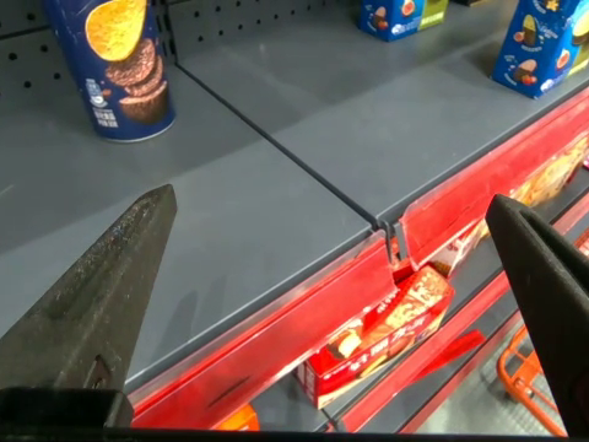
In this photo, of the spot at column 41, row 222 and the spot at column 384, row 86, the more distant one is the spot at column 384, row 86.
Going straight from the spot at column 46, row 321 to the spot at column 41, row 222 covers 20.0 centimeters.
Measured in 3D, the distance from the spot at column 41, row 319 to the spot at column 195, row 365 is 12.6 centimeters.
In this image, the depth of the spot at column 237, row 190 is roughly 26.1 centimeters.
